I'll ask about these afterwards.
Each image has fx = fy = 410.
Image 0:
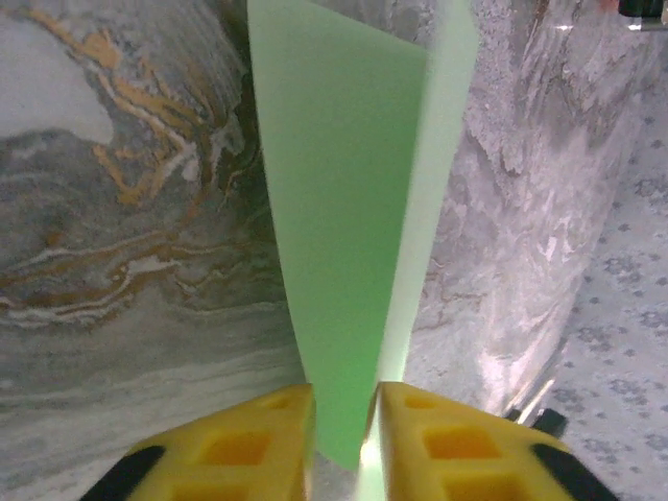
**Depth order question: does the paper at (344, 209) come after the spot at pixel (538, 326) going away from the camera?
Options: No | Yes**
No

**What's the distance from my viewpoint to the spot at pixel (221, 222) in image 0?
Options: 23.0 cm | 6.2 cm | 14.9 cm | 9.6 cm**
9.6 cm

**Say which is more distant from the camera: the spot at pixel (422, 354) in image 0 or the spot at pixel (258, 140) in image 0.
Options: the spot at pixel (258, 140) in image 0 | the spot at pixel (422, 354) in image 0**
the spot at pixel (422, 354) in image 0

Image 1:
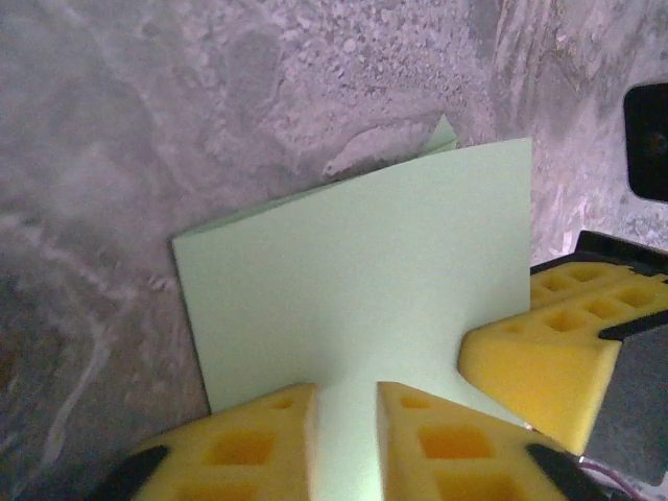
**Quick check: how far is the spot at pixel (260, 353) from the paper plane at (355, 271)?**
2.7 cm

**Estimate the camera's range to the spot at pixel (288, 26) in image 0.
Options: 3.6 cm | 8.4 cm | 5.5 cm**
8.4 cm

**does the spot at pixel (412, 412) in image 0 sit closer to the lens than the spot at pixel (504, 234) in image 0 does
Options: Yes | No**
Yes

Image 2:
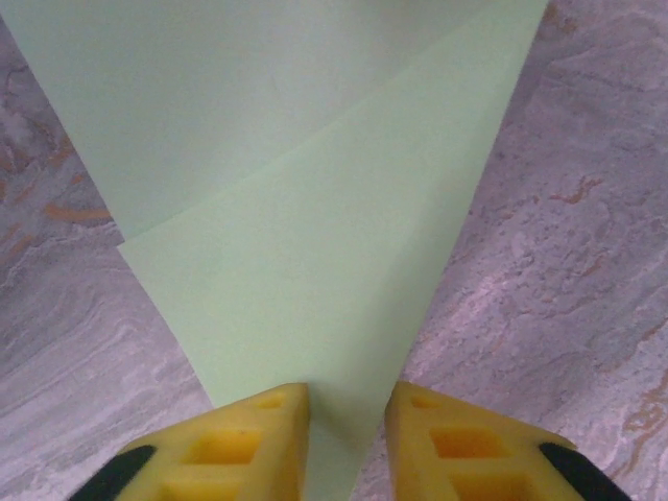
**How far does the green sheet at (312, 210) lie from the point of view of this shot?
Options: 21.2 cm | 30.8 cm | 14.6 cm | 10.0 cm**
10.0 cm

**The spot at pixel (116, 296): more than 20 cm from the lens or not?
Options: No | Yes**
No

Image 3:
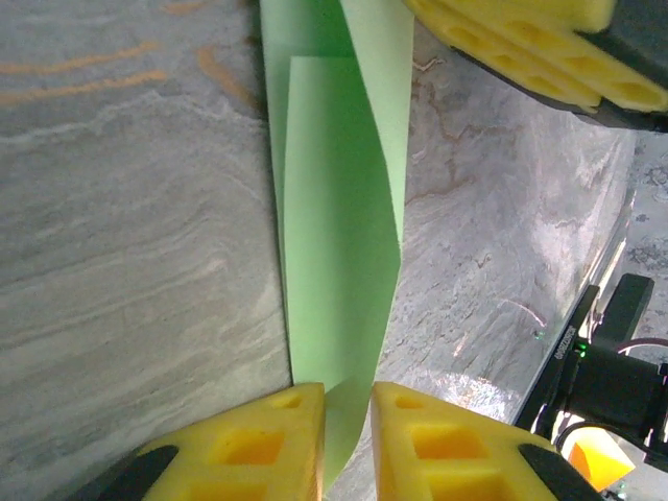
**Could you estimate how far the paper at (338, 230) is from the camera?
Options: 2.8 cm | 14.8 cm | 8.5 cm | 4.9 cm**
8.5 cm

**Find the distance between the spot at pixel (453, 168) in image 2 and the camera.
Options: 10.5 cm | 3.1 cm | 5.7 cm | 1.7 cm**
10.5 cm

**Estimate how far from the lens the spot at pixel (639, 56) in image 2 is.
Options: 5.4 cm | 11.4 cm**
11.4 cm

